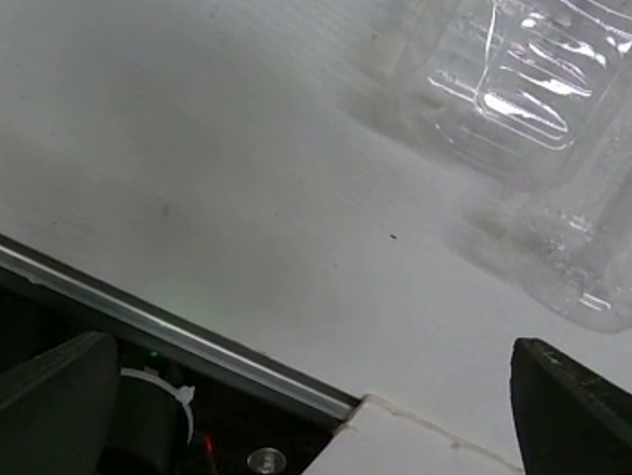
How distant is pixel column 369, row 109 from pixel column 188, row 441 (inches)? Roughly is fine. Tell me briefly. Answer: Pixel column 188, row 441 and pixel column 369, row 109 sit about 7 inches from each other.
How far is pixel column 188, row 441 beyond pixel column 221, row 94 as seen from the camera (inches)? Roughly is fine. Tell me briefly. Answer: The front-to-back separation from pixel column 221, row 94 back to pixel column 188, row 441 is 2 inches.
Given 24 inches, is pixel column 203, row 13 nearer the camera than that? True or false? Answer: true
